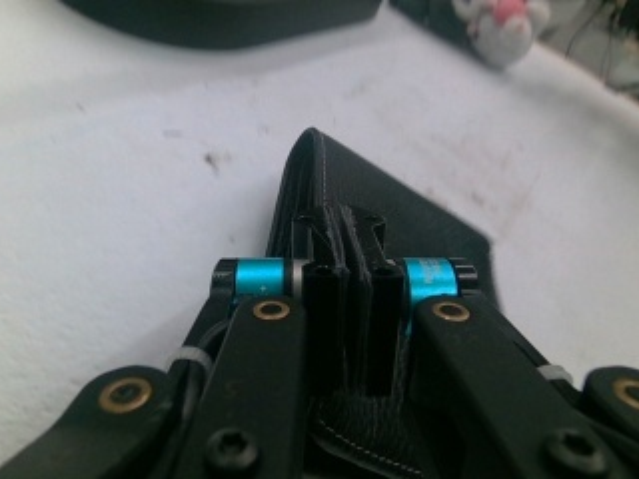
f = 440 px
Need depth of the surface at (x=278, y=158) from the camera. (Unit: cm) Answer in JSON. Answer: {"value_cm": 20.2}
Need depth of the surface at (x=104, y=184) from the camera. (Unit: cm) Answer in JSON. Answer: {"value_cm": 15.5}
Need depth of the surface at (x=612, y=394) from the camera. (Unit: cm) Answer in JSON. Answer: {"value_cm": 6.1}
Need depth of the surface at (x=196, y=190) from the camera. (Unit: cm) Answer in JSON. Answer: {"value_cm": 17.0}
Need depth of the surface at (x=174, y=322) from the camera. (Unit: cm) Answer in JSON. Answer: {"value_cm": 13.1}
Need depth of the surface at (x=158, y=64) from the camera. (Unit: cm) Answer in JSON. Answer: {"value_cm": 21.6}
